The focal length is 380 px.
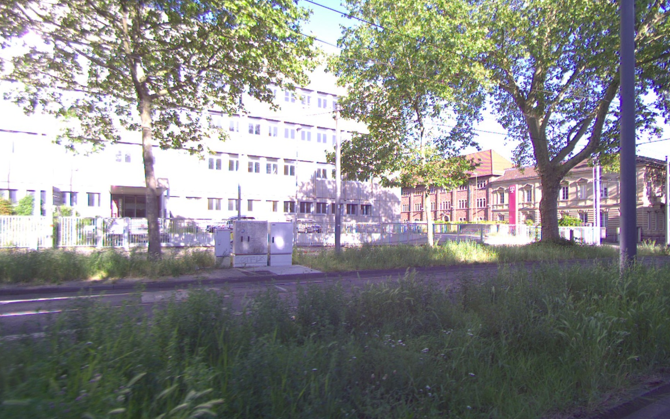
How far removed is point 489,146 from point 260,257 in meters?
75.0

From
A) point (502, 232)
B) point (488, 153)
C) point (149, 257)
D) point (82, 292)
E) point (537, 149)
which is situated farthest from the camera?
point (488, 153)

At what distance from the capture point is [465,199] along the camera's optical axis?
7605 cm

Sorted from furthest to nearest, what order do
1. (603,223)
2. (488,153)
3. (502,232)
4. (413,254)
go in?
(488,153) → (603,223) → (502,232) → (413,254)

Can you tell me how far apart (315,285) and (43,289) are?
6.06 meters

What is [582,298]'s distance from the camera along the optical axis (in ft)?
16.6

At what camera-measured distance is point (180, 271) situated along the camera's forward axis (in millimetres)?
10839

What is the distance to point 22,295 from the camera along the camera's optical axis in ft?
25.7

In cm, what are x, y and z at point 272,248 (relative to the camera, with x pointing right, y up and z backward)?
(-218, -131, -1329)

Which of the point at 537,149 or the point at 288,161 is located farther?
the point at 288,161

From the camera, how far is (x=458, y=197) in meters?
77.6

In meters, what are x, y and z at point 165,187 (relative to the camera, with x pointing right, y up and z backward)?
(-15.51, 1.89, -35.18)

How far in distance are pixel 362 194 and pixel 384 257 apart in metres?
41.2

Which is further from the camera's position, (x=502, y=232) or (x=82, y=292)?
(x=502, y=232)

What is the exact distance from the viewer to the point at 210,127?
50.4 feet

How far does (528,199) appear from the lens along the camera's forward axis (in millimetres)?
63829

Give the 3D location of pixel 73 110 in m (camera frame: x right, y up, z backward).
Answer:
(-9.56, 3.48, -14.16)

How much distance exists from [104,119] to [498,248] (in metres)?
17.1

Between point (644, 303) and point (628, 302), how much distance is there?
410 mm

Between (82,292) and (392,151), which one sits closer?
(82,292)

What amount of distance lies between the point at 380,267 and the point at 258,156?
3771cm

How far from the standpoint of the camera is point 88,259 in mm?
10223

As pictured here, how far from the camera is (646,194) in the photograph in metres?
50.7
